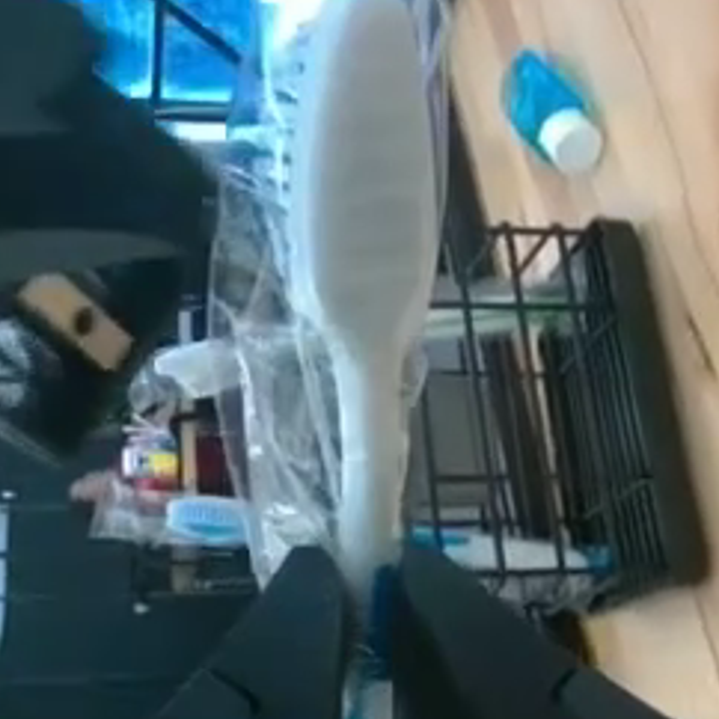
In an unaltered print of this photo, which half, right or left, should you tell a friend to check for the toothbrushing station?
Right.

Suppose the toothbrushing station gets nudged to the right in the picture; would it end up more centred?
No.

